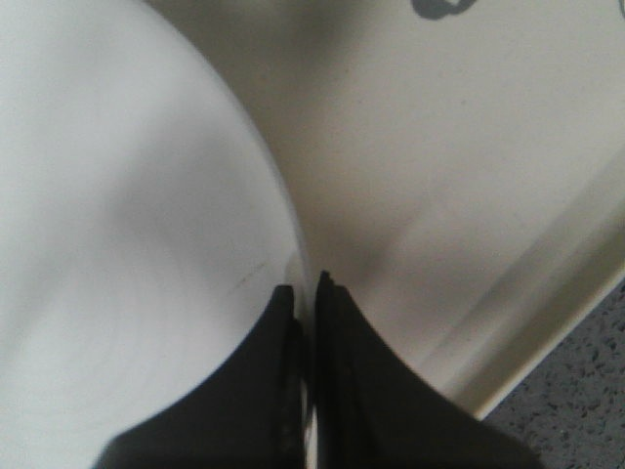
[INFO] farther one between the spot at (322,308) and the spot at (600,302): the spot at (600,302)
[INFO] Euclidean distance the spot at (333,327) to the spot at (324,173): 5.2 centimeters
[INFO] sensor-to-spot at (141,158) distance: 13.6 centimeters
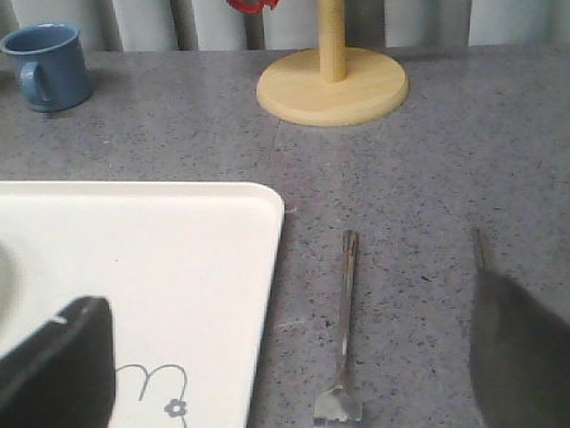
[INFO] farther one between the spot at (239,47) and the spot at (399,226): the spot at (239,47)
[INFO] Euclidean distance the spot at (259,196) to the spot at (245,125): 12.1 centimeters
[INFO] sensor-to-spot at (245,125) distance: 56.6 centimeters
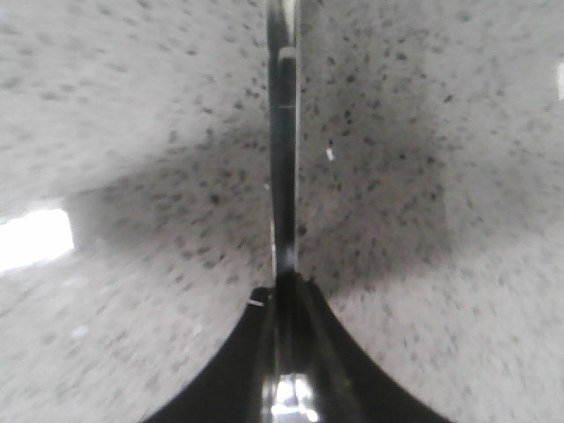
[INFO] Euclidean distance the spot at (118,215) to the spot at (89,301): 2.9 centimeters
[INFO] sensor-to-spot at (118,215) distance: 12.1 centimeters
